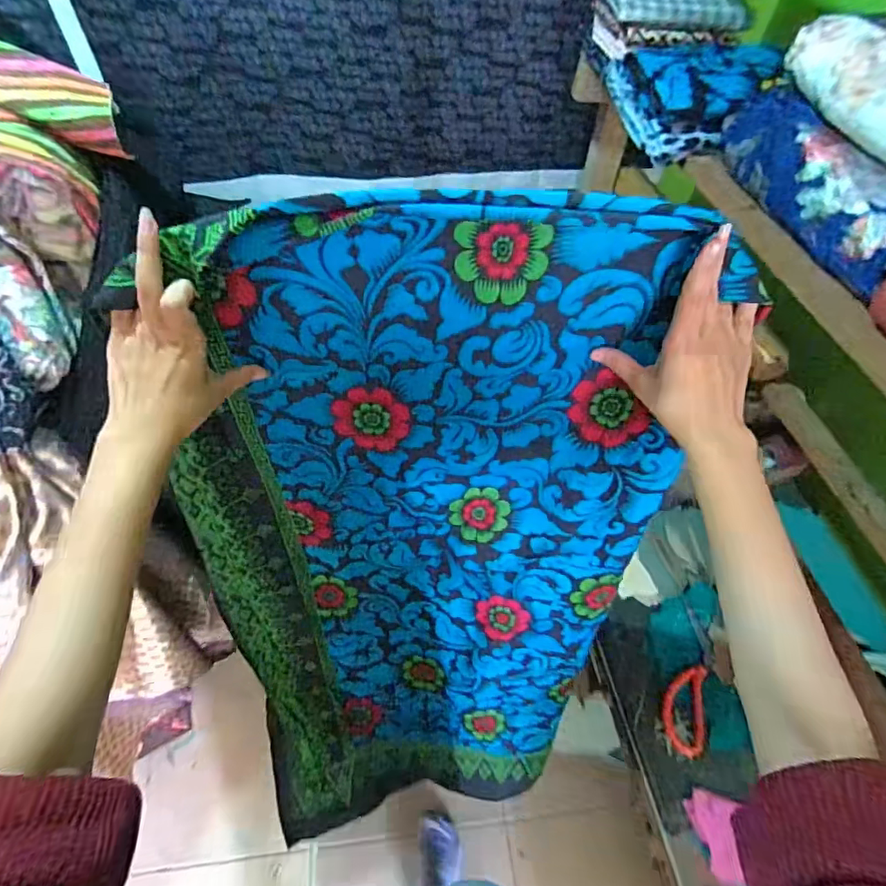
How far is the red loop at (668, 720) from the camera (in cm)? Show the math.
Endpoints: (691, 666), (689, 760)
True span ≈ 12.4 cm
Span in pixels = sqrt((691 - 689)^2 + (760 - 666)^2) = 94 px
Focal length ≈ 530 px
Distance from the camera = focal length * true span / span in pixels = 530 * 12.4 / 94 = 69.9 cm
